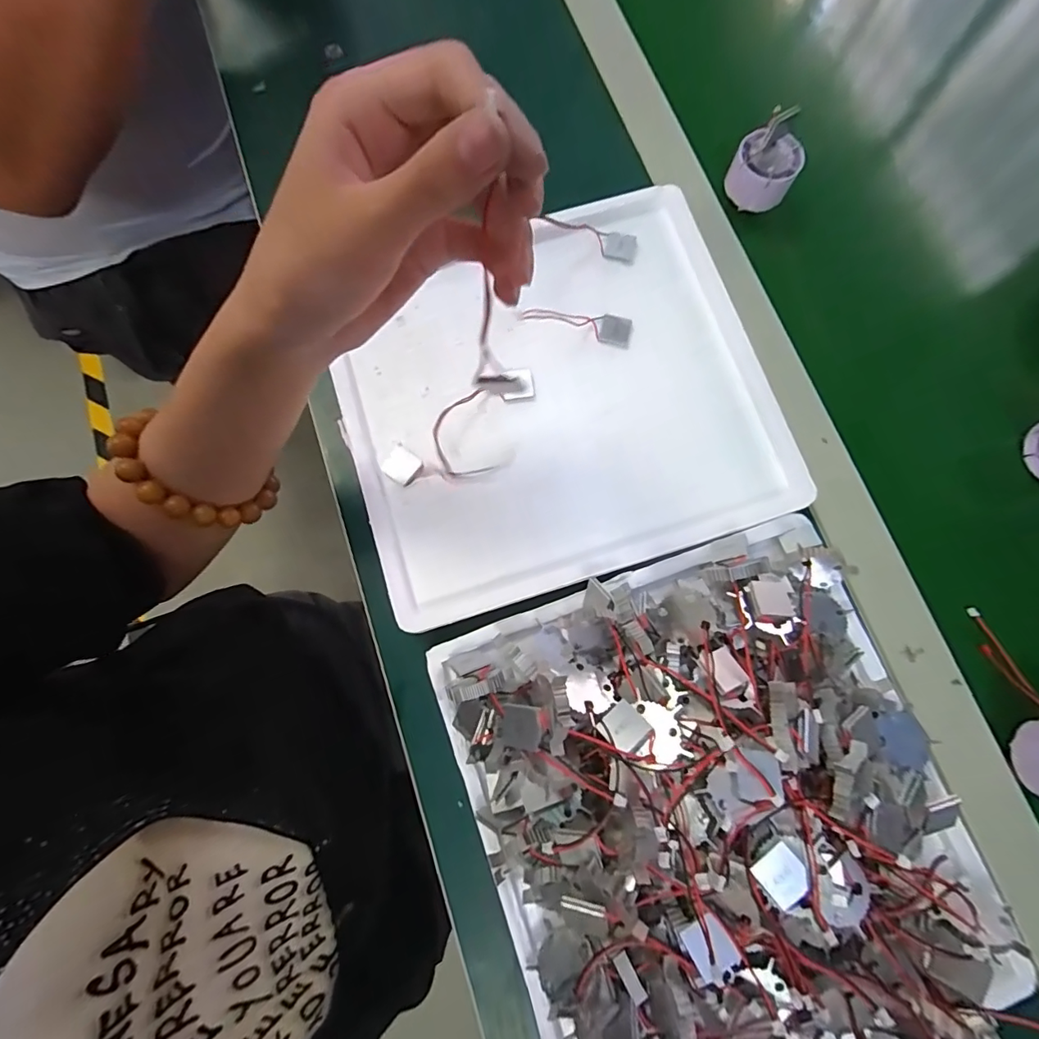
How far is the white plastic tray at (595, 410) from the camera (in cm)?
33.2
